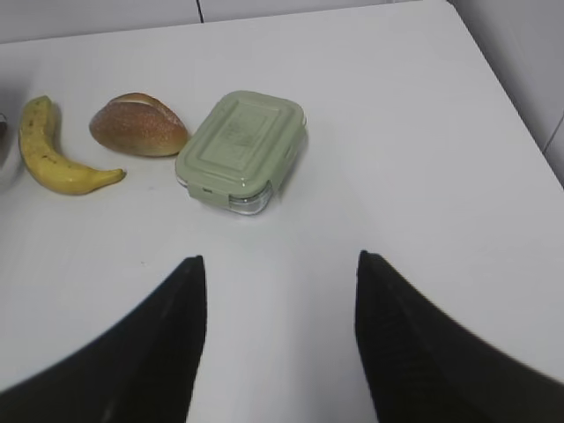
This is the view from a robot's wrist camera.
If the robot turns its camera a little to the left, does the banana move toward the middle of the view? yes
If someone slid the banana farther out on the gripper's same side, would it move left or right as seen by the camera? left
